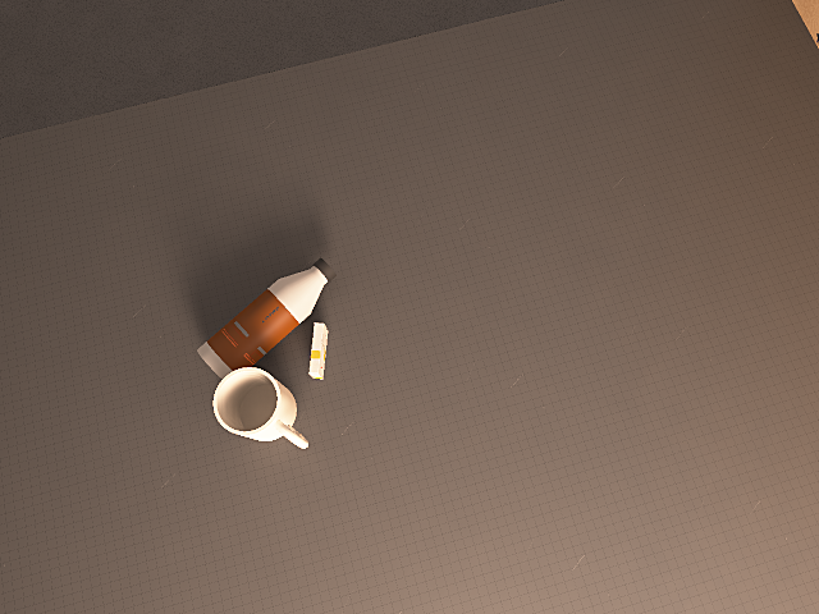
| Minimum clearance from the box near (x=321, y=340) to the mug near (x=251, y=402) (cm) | 3.2 |
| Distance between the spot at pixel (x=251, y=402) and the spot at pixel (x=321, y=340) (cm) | 11.6 |
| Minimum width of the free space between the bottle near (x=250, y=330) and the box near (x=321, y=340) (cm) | 1.6 |
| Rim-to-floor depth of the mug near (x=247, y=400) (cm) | 9.0 |
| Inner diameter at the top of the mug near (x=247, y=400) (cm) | 6.5 |
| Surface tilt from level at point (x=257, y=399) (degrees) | 0 |
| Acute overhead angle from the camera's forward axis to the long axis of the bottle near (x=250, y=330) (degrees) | 48 |
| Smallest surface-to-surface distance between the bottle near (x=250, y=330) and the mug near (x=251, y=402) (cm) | 1.2 |
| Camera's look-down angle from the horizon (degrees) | 74 |
